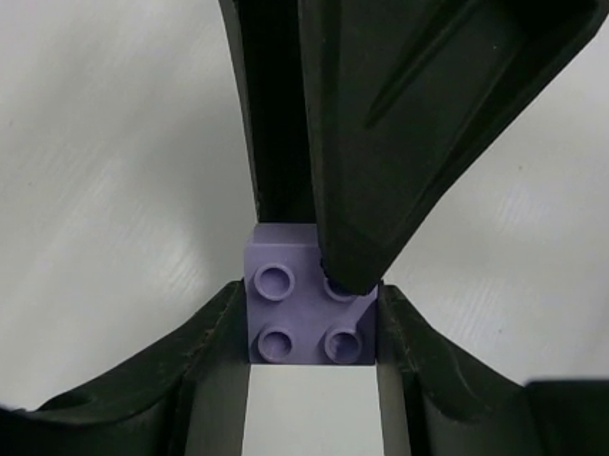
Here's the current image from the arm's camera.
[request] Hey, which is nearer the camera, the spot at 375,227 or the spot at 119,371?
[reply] spot at 119,371
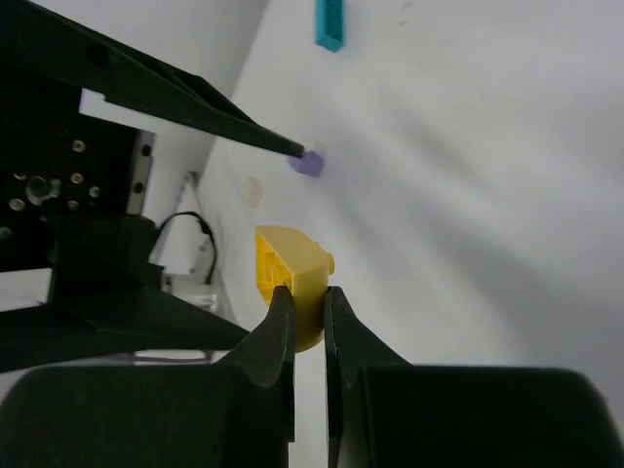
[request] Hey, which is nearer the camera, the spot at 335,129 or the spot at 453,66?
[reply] spot at 453,66
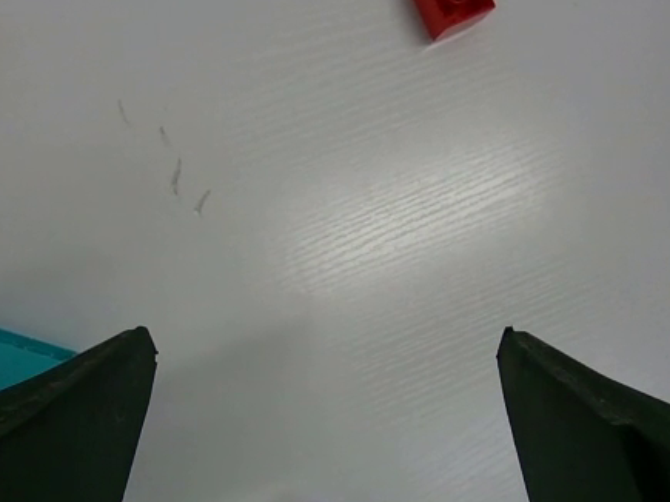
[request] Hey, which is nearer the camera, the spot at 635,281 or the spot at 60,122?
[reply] spot at 60,122
